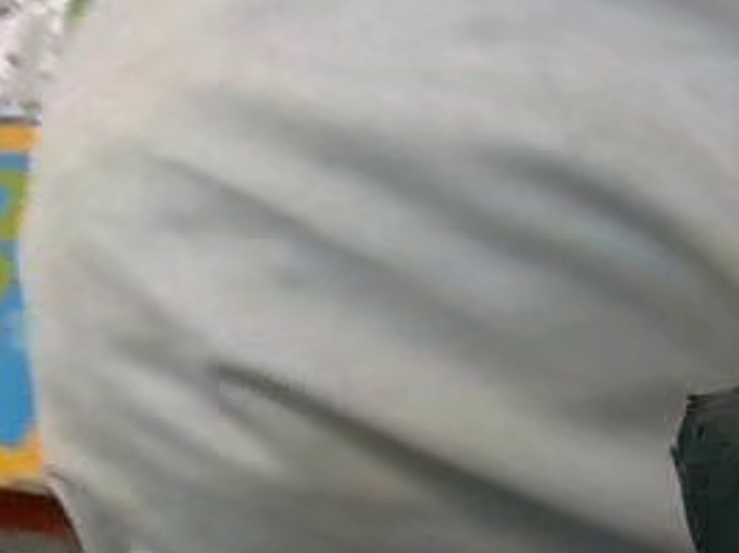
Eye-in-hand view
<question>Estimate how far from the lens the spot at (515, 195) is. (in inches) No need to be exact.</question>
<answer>Estimated at 7 inches.</answer>
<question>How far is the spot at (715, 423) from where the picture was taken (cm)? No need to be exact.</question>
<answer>The spot at (715, 423) sits about 10 centimeters away.</answer>
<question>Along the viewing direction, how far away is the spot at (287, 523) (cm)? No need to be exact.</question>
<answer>Estimated at 22 centimeters.</answer>
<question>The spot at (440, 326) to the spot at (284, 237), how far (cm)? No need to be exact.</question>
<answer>Close to 3 centimeters.</answer>
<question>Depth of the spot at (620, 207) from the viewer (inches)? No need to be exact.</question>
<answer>Close to 7 inches.</answer>
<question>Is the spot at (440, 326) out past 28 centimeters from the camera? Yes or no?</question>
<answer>no</answer>
